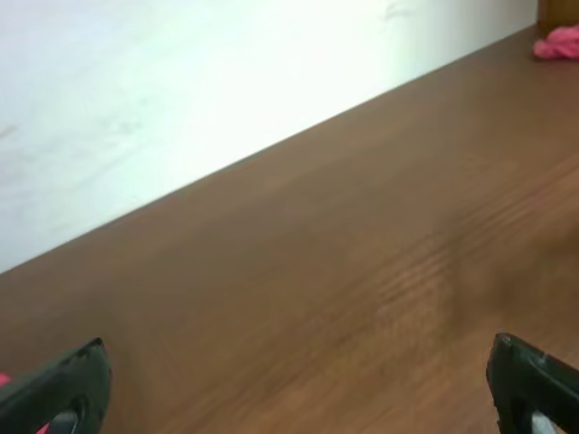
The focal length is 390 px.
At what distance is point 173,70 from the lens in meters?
0.569

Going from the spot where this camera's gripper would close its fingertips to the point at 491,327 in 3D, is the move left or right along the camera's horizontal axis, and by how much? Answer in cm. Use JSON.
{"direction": "right", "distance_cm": 14.9}

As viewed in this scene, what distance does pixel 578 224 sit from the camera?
34.7 cm

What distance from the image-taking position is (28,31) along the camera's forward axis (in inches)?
18.75

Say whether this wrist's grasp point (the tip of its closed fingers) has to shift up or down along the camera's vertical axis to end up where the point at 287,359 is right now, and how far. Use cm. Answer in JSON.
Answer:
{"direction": "down", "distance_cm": 8.0}

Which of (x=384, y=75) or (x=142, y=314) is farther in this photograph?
(x=384, y=75)

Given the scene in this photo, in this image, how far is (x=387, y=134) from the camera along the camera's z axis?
605mm

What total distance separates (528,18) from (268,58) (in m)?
0.670

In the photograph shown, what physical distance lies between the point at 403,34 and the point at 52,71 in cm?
58.7

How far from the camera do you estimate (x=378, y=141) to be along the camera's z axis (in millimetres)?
594

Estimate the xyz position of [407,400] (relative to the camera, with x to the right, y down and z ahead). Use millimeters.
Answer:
(79, 124, 259)

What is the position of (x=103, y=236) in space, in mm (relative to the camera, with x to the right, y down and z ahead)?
(-267, 29, 569)

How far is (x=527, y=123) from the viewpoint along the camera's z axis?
522 millimetres

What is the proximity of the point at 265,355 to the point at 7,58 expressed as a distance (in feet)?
1.531

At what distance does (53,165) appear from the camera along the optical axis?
0.543m

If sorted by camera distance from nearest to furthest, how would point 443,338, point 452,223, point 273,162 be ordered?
point 443,338 → point 452,223 → point 273,162

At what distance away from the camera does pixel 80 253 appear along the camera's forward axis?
545mm

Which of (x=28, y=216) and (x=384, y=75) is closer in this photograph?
(x=28, y=216)

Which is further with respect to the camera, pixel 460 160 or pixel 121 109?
pixel 121 109

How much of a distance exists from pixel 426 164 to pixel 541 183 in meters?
0.136

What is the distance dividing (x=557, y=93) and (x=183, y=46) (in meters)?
0.559

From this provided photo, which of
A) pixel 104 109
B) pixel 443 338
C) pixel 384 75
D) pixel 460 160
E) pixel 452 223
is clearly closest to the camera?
pixel 443 338

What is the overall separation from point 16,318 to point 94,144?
24.5 cm

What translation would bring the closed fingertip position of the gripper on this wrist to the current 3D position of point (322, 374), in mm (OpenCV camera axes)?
(23, 84, 197)

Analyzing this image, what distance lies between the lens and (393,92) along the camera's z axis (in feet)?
2.464

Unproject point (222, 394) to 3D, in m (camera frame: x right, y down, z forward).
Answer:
(-0.051, 0.137, 0.301)

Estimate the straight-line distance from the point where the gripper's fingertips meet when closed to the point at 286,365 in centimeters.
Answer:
22.8
